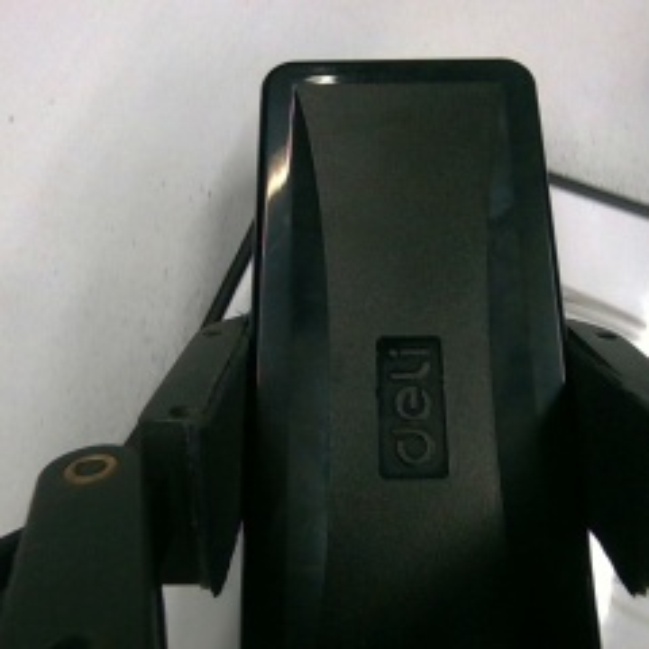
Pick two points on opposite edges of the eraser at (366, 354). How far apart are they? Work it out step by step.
Real size ≈ 4.3 cm
Endpoints: (254, 356), (560, 352)
Size in pixels = √((560 - 254)² + (356 - 352)²) = 306 px
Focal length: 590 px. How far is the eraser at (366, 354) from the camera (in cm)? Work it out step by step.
Distance from the camera = focal length × real size / size in pixels = 590 × 4.3 / 306 = 8.3 cm
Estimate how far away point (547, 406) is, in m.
0.08
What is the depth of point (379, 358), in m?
0.08
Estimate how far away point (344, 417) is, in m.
0.08
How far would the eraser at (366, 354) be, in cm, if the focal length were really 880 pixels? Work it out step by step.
Distance from the camera = focal length × real size / size in pixels = 880 × 4.3 / 306 = 12.4 cm
